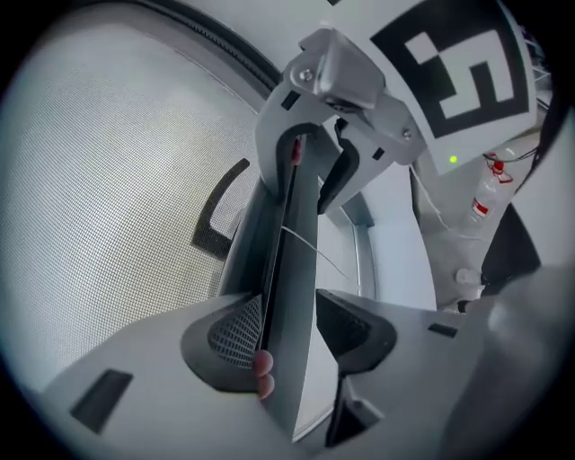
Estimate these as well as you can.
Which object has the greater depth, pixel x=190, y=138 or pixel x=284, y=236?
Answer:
pixel x=190, y=138
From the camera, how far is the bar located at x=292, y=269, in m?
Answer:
0.118m
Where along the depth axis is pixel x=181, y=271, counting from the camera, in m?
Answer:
0.120m
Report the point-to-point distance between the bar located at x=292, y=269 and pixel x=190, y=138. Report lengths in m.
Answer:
0.235m
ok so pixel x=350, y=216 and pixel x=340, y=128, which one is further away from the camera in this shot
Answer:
pixel x=350, y=216
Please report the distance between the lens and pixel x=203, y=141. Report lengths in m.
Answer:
0.177m
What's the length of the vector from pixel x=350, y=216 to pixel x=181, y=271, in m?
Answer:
0.795m
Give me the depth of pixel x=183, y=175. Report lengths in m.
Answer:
0.146m
